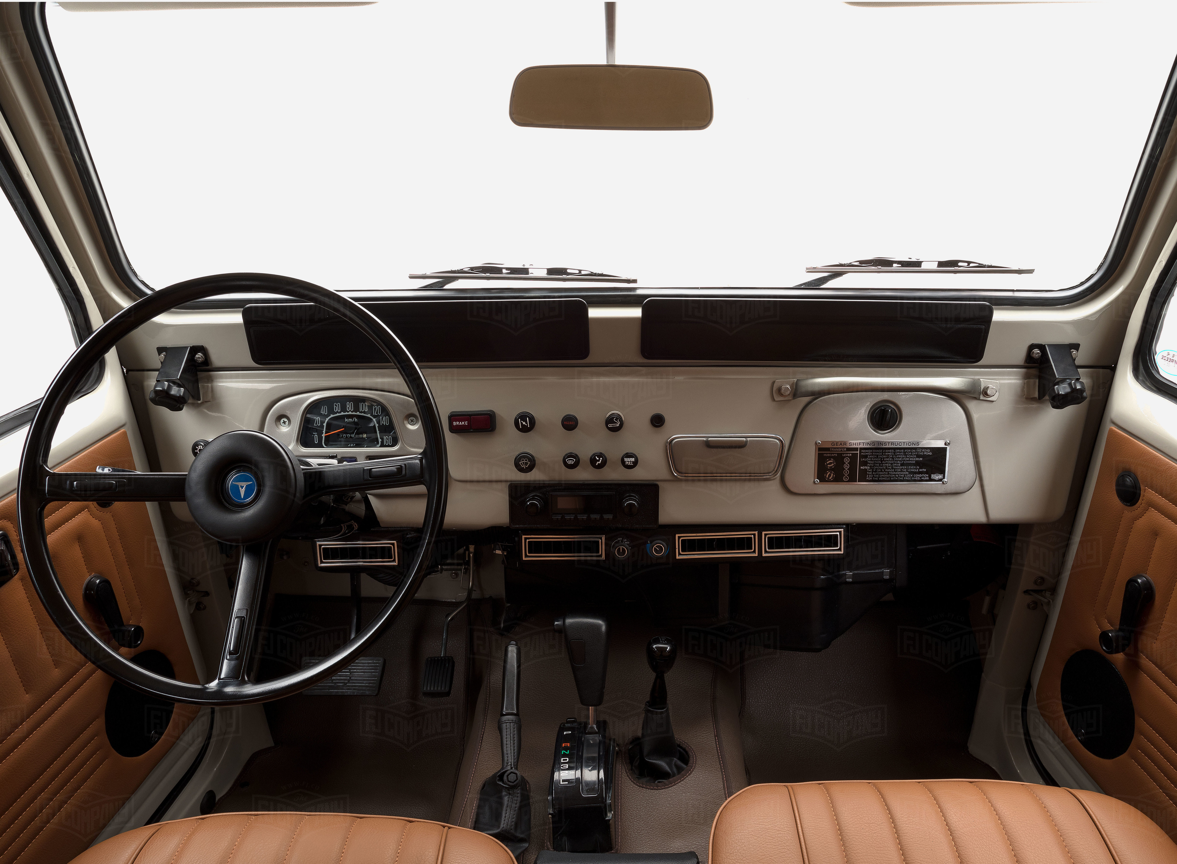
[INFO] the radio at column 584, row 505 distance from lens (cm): 96.4
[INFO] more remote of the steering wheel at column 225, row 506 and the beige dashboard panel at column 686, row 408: beige dashboard panel
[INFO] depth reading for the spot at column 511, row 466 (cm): 95.0
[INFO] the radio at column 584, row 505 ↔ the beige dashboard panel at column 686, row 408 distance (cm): 18.1
